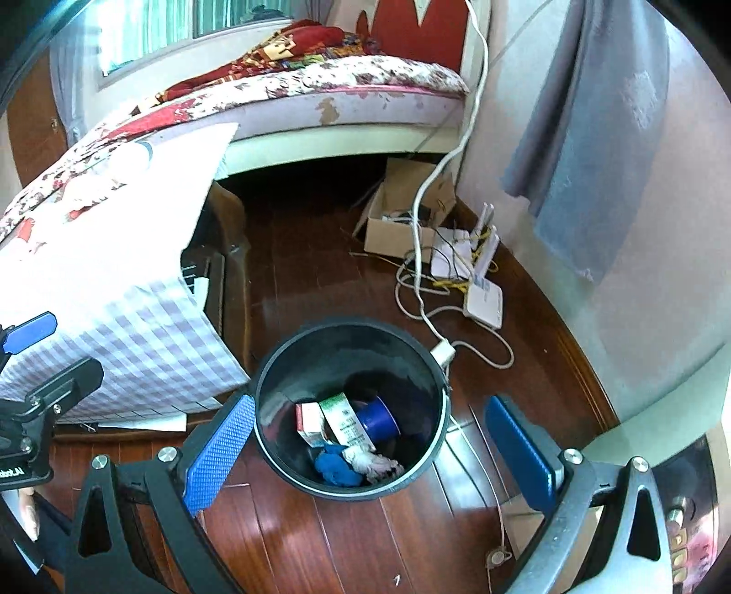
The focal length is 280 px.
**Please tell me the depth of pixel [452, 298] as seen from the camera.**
28.5 inches

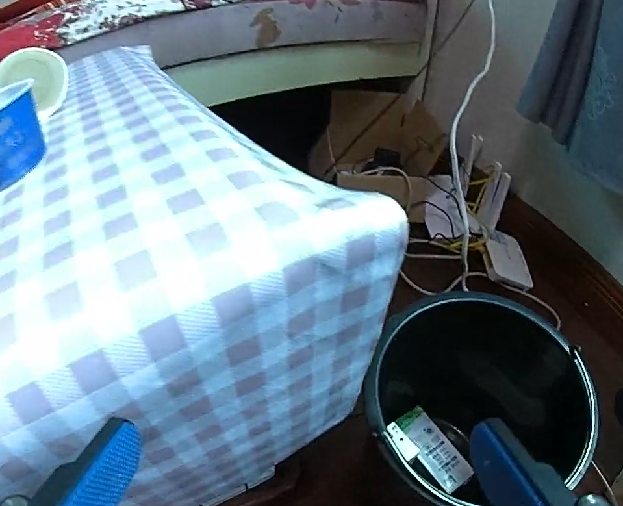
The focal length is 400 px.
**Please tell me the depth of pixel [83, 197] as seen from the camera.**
6.8 inches

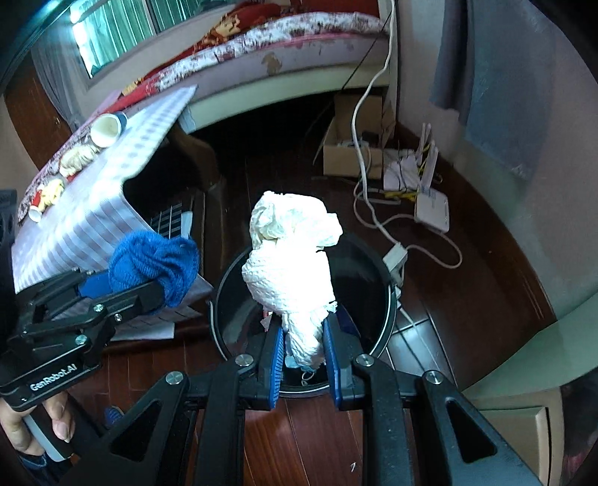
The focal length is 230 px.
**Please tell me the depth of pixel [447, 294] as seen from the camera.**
18.7 inches

